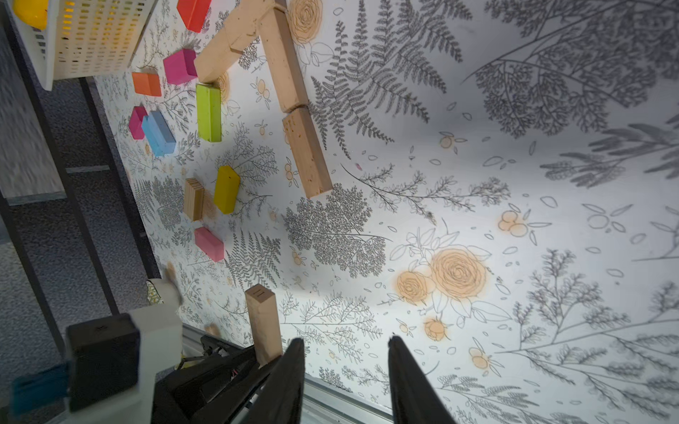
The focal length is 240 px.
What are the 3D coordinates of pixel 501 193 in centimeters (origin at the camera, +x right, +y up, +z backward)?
(10.7, 1.1, -15.7)

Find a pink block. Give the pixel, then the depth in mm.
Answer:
(208, 243), 386 mm

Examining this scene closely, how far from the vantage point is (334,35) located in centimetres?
19.9

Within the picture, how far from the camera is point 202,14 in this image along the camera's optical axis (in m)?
0.283

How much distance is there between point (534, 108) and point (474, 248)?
0.090m

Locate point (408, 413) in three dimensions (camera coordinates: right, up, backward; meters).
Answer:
(0.020, -0.055, -0.070)

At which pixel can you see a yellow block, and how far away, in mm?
(226, 190), 322 mm

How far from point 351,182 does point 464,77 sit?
4.39 inches

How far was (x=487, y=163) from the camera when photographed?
157mm

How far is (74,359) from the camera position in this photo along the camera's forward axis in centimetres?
11.6

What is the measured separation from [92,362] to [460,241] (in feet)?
0.744

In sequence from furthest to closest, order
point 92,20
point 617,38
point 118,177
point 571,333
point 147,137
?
1. point 118,177
2. point 147,137
3. point 92,20
4. point 571,333
5. point 617,38

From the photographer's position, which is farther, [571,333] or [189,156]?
[189,156]

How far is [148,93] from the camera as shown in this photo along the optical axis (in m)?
0.385

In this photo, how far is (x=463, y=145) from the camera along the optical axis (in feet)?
0.535

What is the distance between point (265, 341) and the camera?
206 mm

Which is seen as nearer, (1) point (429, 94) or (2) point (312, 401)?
(1) point (429, 94)

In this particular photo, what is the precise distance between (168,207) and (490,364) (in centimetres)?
56.1

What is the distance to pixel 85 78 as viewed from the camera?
1.932 feet
